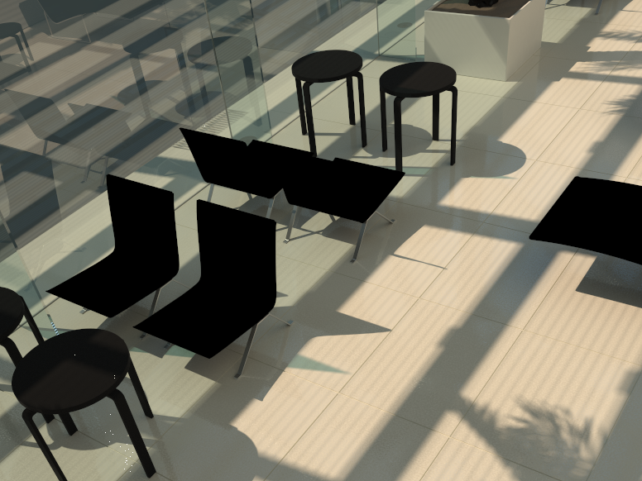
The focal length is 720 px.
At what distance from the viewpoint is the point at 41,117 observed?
558cm

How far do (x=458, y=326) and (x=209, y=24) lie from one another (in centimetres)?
359

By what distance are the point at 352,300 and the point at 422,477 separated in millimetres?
1771

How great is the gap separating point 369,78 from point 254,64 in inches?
97.4

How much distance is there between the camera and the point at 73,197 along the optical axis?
5949 millimetres

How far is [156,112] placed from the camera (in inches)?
258

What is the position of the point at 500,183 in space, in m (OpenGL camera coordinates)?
(1.60, 0.49, -6.75)

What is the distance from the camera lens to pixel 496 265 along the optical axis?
226 inches

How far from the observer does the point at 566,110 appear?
25.5 ft

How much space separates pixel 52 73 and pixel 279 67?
2.78 meters

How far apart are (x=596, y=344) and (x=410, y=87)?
9.58ft

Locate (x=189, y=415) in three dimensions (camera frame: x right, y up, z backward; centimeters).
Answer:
(-89, -116, -471)

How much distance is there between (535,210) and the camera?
6.32 meters

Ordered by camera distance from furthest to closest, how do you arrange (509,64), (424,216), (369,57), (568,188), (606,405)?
(369,57) → (509,64) → (424,216) → (568,188) → (606,405)

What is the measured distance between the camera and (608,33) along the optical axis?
30.4 feet

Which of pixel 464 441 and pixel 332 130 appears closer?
pixel 464 441

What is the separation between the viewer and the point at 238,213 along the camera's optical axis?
5107 millimetres

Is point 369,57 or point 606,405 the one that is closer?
point 606,405

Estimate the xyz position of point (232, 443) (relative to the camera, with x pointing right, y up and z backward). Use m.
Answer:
(-0.56, -1.28, -4.46)

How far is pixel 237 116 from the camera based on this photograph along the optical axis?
727 centimetres

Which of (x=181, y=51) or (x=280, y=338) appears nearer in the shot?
(x=280, y=338)

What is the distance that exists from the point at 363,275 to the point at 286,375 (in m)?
1.23

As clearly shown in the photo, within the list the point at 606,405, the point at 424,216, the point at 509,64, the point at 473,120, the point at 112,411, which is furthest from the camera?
the point at 509,64
